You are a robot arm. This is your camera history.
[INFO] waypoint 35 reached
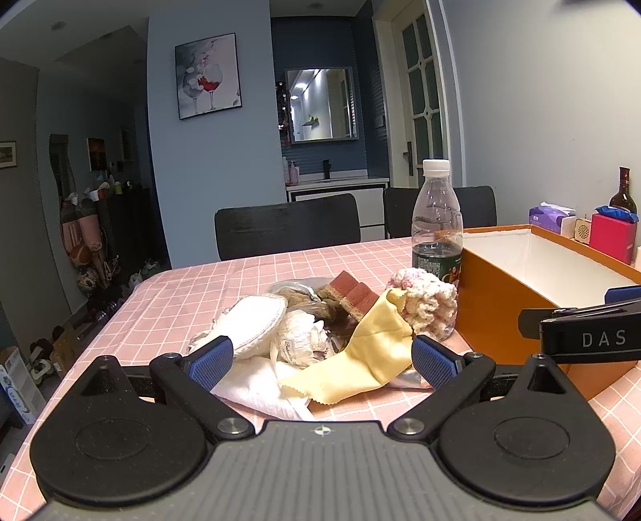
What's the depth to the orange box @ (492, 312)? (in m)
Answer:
About 0.31 meters.
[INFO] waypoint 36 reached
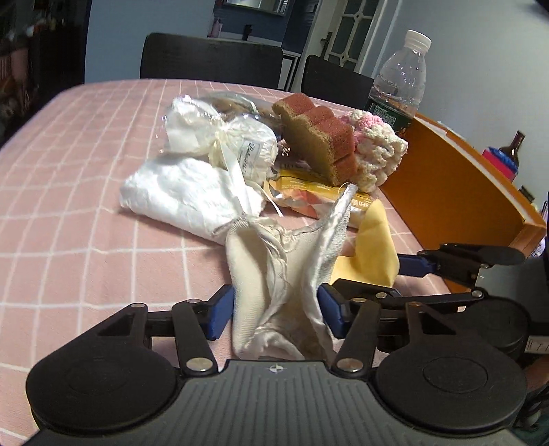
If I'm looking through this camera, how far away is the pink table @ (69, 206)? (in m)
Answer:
Close to 0.19 meters.
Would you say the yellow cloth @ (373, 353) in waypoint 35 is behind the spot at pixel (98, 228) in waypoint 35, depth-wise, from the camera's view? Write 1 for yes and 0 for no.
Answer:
0
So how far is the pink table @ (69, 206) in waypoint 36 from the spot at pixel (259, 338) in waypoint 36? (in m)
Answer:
~0.22 meters
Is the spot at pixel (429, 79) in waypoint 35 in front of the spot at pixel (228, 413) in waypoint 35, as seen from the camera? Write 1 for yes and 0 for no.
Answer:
0
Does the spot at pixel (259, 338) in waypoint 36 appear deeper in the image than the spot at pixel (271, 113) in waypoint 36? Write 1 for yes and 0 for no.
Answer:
0
